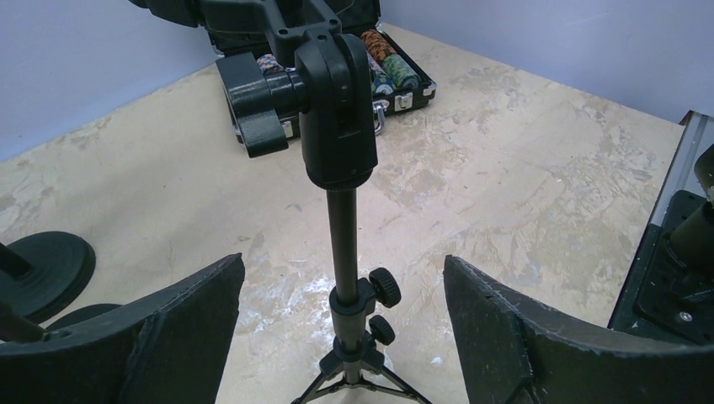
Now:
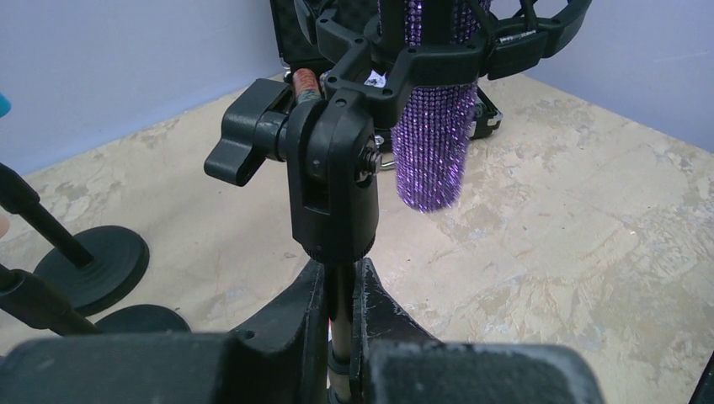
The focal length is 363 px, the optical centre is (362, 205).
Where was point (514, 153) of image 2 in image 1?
[451, 120]
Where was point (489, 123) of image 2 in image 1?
[425, 93]
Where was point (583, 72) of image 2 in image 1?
[508, 40]
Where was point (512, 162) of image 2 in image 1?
[449, 128]
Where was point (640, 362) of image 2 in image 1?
[571, 290]
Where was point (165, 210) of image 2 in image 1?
[107, 210]
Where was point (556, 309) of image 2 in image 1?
[498, 255]
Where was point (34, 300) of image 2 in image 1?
out of view
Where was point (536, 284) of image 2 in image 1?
[479, 235]
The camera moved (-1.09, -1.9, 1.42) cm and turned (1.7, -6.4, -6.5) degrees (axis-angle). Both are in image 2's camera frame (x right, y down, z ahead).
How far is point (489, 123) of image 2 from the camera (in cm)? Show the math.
Match in image 1: (425, 93)
Lens distortion: small
With the camera's turn undone = (425, 93) rotated by (-1.7, 6.4, 6.5) degrees = (479, 112)
Shift in y = 112 - 123 = -11 px
Pixels from centre = 112 - 205 = -93 px
Depth = (focal length * move down - pixels from centre * move ahead) / shift = (363 * (-1.9) - (-93) * 1.42) / (-11) = (-689.7 - (-132.06)) / (-11) = -557.64 / (-11) = 50.7 cm
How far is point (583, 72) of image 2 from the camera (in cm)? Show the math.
Match in image 1: (508, 40)
Lens distortion: small
With the camera's turn undone = (508, 40) rotated by (-1.7, 6.4, 6.5) degrees = (574, 65)
Shift in x = 574 - 583 = -9 px, too small to triangulate
Depth by eye: about 60.9 cm
